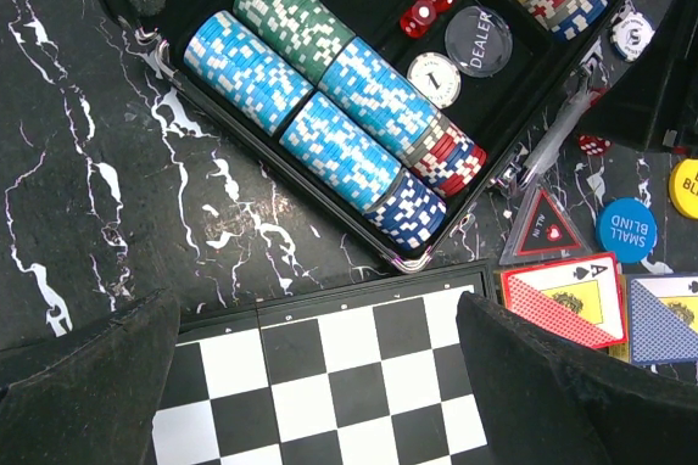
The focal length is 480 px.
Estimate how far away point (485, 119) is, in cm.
33.5
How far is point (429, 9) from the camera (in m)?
0.311
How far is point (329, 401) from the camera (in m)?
0.297
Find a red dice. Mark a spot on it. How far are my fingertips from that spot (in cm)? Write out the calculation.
Where the fingertips would meet: pixel (317, 303), depth ≈ 14.9 cm
Red dice: pixel (420, 16), depth ≈ 31.0 cm
Forward = object depth - fingertip depth = 31.0 - 14.9 = 16.1 cm
Right of the fingertips ≈ 6.5 cm
Down from the fingertips ≈ -16.8 cm
Distance = √(forward² + right² + down²) = √(16.1² + 6.5² + (-16.8)²) = 24.2 cm
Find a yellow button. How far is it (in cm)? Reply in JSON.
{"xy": [696, 179], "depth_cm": 37.4}
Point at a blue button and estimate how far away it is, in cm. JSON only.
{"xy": [626, 229], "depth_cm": 35.9}
